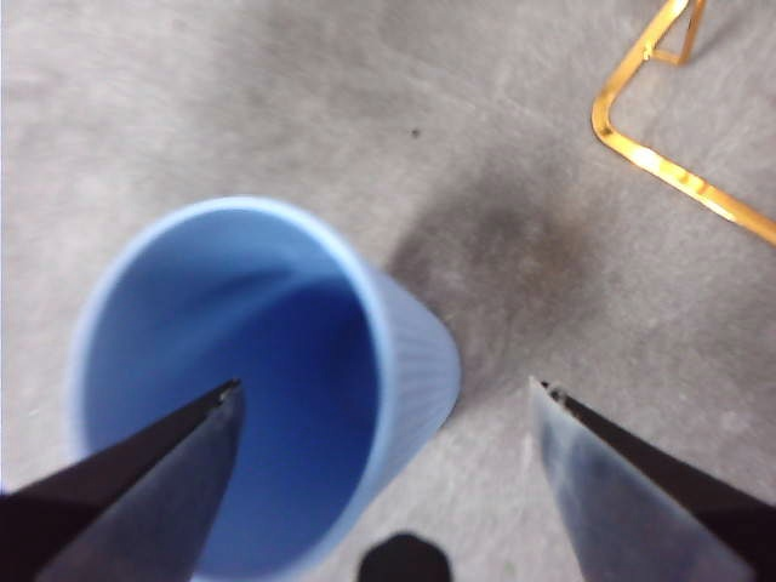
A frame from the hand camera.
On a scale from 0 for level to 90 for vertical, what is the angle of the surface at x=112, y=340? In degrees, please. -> approx. 76°
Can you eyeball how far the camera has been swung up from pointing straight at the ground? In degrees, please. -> approx. 22°
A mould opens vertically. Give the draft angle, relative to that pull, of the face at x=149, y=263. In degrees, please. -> approx. 10°
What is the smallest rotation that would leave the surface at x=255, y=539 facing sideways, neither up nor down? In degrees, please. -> approx. 8°
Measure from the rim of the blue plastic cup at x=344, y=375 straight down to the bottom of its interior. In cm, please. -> approx. 10.3 centimeters
